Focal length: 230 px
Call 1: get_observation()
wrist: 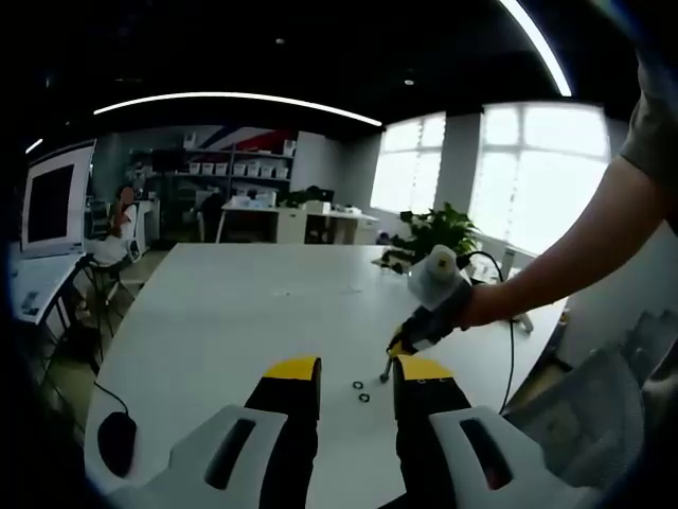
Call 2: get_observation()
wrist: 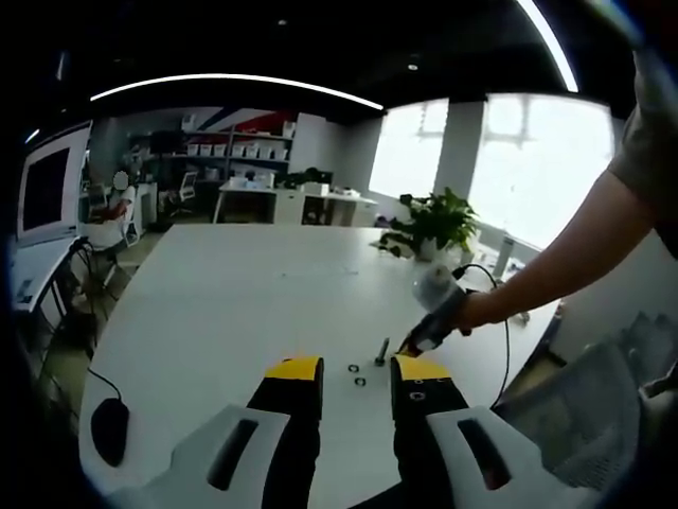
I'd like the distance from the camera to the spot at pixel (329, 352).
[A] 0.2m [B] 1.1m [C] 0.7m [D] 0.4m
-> D
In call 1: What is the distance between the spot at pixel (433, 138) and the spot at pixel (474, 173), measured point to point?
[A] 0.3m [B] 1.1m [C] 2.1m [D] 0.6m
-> B
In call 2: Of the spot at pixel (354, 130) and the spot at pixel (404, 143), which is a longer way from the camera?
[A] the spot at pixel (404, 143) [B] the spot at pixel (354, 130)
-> B
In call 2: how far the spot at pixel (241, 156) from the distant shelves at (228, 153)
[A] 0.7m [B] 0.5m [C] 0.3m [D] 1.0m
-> C
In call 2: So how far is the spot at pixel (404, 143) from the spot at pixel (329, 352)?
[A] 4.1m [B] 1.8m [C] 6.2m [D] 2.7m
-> A
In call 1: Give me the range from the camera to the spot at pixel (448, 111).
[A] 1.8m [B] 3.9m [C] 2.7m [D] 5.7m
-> C
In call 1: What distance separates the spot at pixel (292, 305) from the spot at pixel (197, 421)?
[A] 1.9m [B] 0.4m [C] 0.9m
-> B
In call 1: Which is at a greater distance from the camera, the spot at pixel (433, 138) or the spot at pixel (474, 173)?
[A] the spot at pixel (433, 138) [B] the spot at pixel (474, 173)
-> A
